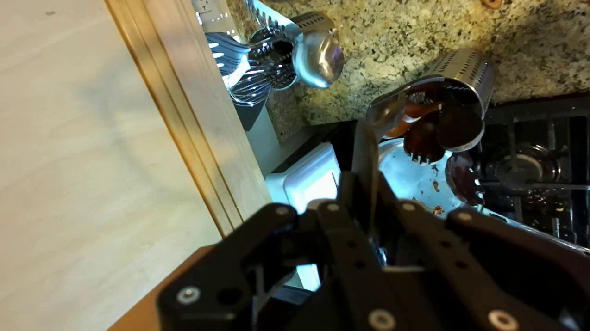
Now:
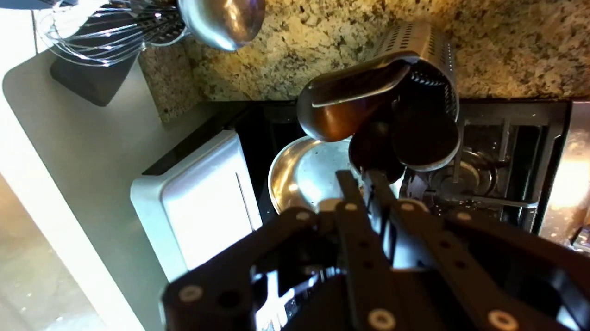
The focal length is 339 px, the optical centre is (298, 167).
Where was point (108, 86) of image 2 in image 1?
[251, 118]
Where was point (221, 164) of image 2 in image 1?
[322, 166]
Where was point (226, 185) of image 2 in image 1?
[327, 180]
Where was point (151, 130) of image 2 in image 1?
[272, 147]
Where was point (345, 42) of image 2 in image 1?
[408, 70]
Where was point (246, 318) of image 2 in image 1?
on the gripper
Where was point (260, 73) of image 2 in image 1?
[346, 100]
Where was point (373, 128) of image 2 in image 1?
[423, 127]
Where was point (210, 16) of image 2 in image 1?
[311, 68]
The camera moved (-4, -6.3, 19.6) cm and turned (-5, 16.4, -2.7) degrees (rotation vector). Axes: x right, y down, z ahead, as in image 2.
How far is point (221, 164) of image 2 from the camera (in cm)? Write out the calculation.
In image 1: (322, 166)
Lens distortion: small
Without the rotation = (322, 166) rotated by (5, -16.4, 2.7) degrees = (224, 135)
Parallax in y = 135 - 164 = -29 px
Pixels from centre = 135 - 167 = -32 px
Depth = (focal length * move down - pixels from centre * move ahead) / parallax = (339 * (-6.3) - (-32) * 19.6) / (-29) = (-2135.7 - (-627.2)) / (-29) = -1508.5 / (-29) = 52.0 cm
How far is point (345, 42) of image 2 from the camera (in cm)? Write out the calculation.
In image 1: (408, 70)
Lens distortion: small
Without the rotation = (408, 70) rotated by (5, -16.4, 2.7) degrees = (314, 46)
Parallax in x = 314 - 345 = -31 px
Pixels from centre = 314 - 298 = 16 px
Depth = (focal length * move right - pixels from centre * move ahead) / parallax = (339 * (-4) - 16 * 19.6) / (-31) = (-1356 - 313.6) / (-31) = -1669.6 / (-31) = 53.9 cm
